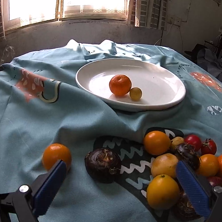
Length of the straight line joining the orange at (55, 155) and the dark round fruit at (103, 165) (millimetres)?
Roughly 57 millimetres.
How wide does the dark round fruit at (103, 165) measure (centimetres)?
Roughly 4.3 centimetres.
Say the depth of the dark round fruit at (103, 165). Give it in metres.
Roughly 0.147 metres.
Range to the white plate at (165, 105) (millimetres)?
Roughly 218 millimetres.
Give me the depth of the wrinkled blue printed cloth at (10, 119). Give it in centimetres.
Roughly 18.9 centimetres.
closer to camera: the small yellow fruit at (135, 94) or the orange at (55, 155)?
The orange.
